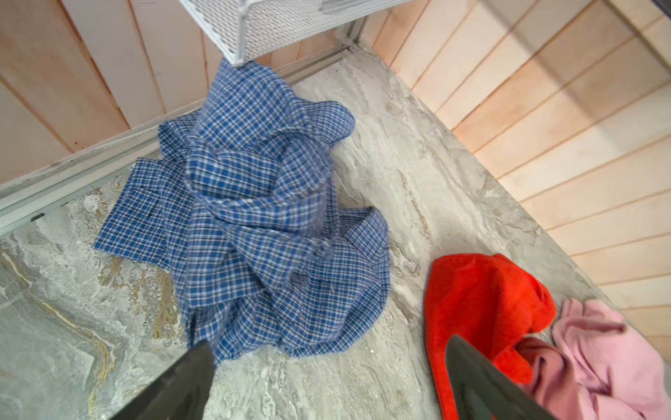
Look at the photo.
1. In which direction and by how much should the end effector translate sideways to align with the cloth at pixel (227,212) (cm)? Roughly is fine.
left by 6 cm
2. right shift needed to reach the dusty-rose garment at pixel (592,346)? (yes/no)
yes
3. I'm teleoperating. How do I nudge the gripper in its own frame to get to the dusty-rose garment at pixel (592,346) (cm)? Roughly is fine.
right by 36 cm; down by 20 cm; forward by 15 cm
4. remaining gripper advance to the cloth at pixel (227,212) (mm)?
about 68 mm
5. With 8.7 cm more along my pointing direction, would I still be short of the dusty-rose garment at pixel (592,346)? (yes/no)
yes
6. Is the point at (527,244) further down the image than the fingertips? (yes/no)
no
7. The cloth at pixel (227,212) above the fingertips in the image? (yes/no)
yes
